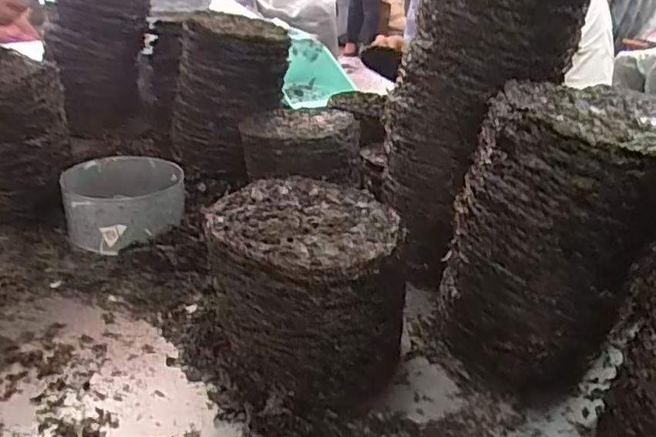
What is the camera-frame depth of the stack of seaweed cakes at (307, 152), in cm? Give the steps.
Edges: (241, 139), (360, 148)
Physical size parallel to the image plane ≈ 21.1 cm
Apparent size = √((360 - 241)² + (148 - 139)²) = 119 px
Focal length ≈ 570 px
Depth = focal length · physical size / apparent size = 570 · 21.1 / 119 = 101.1 cm
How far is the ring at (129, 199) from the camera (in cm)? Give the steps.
Edges: (62, 202), (185, 202)
Physical size parallel to the image plane ≈ 19.4 cm
Apparent size = 185 - 62 = 123 px
Depth = focal length · physical size / apparent size = 570 · 19.4 / 123 = 89.9 cm
